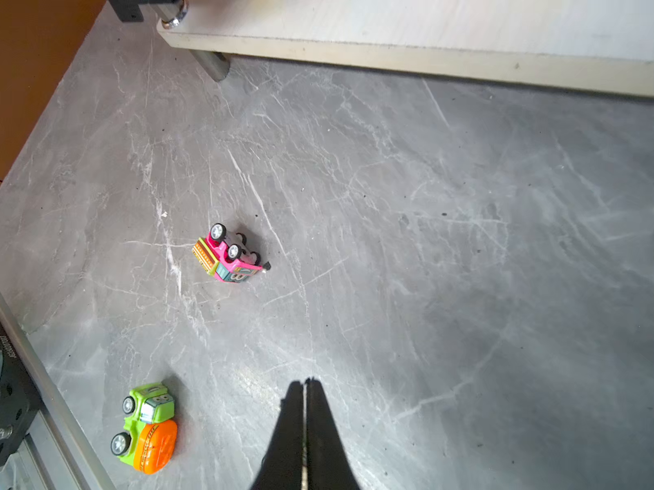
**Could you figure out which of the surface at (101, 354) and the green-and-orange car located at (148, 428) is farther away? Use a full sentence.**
Depth comparison of the surface at (101, 354) and the green-and-orange car located at (148, 428): the farther is the surface at (101, 354).

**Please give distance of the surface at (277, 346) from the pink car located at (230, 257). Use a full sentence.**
Taking depth into account, the surface at (277, 346) and the pink car located at (230, 257) are 7.0 centimetres apart.

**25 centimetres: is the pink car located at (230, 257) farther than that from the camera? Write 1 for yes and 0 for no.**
0

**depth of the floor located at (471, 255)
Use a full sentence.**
Measured from the camera, the floor located at (471, 255) is 17.6 centimetres away.

